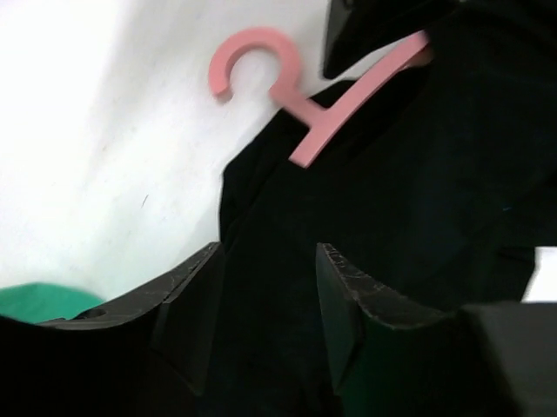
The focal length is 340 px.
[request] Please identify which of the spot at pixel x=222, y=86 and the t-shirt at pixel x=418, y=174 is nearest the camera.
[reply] the t-shirt at pixel x=418, y=174
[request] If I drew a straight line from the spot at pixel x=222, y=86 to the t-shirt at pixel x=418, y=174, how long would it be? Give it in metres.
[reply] around 0.176 metres
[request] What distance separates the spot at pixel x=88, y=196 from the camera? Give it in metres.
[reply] around 0.321 metres
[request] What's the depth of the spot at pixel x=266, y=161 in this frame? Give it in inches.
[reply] around 10.8 inches
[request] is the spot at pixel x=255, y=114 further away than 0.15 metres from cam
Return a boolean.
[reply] true
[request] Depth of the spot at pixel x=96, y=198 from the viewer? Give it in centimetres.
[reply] around 31.9 centimetres
